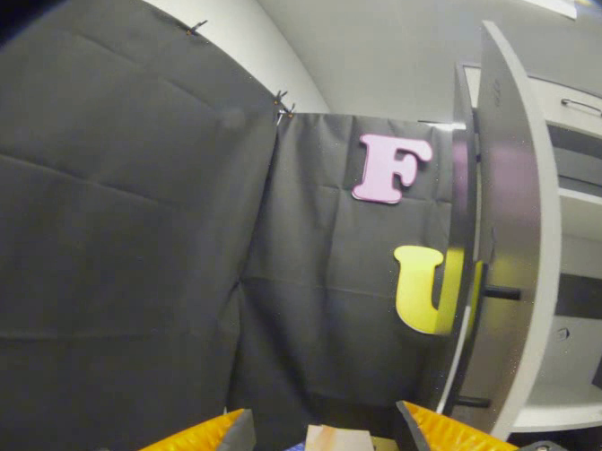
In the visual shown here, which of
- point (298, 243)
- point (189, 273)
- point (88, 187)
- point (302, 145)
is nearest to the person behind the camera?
point (88, 187)

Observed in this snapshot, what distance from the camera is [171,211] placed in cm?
72.5

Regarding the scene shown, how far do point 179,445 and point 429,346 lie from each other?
2.720 feet

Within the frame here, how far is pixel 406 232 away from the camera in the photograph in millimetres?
904

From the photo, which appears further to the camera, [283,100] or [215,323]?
[283,100]

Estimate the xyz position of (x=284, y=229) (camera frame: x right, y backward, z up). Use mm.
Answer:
(-55, -969, -16)

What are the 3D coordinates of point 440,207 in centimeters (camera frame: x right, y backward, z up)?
(47.6, -90.2, 8.4)

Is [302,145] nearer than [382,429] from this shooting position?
No

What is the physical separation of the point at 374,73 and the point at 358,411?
2.536 meters

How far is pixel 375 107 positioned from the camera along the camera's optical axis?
2.452 m

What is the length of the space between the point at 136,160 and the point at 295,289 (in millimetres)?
637

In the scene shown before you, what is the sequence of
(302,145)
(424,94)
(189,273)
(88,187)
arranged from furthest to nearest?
(424,94) → (302,145) → (189,273) → (88,187)

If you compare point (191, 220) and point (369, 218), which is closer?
point (191, 220)

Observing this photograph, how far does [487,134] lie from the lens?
0.338 meters

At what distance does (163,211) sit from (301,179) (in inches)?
20.49

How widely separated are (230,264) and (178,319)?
0.881 ft

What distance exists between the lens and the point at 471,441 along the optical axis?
0.067 metres

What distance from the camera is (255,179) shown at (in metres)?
1.035

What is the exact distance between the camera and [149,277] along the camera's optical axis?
0.641 metres

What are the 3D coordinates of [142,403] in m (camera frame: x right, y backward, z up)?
(-0.434, -0.528, -0.502)

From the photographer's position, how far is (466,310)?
0.337m

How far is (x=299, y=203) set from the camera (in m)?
1.005

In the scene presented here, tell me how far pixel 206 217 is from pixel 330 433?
790 mm
